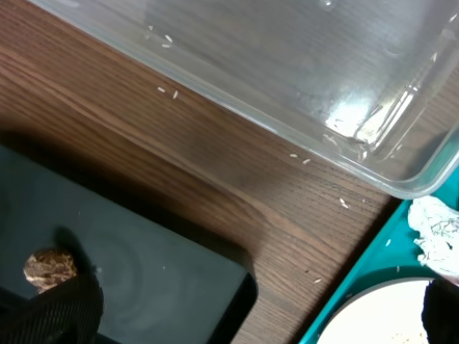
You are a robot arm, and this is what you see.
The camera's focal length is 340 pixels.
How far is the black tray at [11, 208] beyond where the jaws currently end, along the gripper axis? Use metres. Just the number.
0.185

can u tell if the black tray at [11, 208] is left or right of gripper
left

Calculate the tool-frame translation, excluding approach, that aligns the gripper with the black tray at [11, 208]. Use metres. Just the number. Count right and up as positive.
[-0.226, -0.089]

